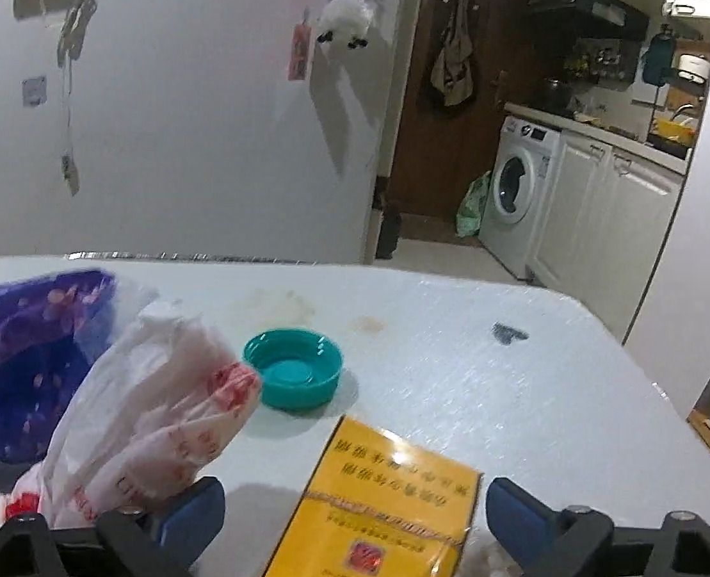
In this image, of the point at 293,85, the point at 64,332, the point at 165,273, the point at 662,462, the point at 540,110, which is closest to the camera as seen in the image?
the point at 64,332

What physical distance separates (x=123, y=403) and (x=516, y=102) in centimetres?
320.8

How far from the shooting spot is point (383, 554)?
12.0cm

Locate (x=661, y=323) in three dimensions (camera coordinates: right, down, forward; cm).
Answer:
(102.9, 7.3, 137.6)

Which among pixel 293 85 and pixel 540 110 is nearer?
pixel 293 85

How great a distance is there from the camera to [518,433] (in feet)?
0.742

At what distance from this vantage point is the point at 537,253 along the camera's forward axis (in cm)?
231.2

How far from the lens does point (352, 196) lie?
2.929 feet

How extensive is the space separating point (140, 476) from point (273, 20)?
80.9cm

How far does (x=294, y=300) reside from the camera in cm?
31.9

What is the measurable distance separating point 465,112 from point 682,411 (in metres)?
2.238

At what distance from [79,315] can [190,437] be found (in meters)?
0.079

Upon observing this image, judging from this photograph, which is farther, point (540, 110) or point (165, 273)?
point (540, 110)

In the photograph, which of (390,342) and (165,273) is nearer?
(390,342)

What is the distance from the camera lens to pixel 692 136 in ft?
4.198

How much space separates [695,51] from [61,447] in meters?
2.402

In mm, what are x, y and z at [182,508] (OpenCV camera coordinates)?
(-45, 54, 106)

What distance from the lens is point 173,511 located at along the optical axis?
0.337 feet

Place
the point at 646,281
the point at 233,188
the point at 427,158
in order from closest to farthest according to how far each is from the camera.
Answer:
the point at 233,188 < the point at 646,281 < the point at 427,158

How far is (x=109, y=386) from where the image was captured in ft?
0.412

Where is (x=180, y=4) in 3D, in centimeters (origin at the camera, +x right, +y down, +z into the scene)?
(-29.6, -51.1, 69.0)

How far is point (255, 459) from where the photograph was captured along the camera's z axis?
0.190 meters

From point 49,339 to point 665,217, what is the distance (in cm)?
175.5
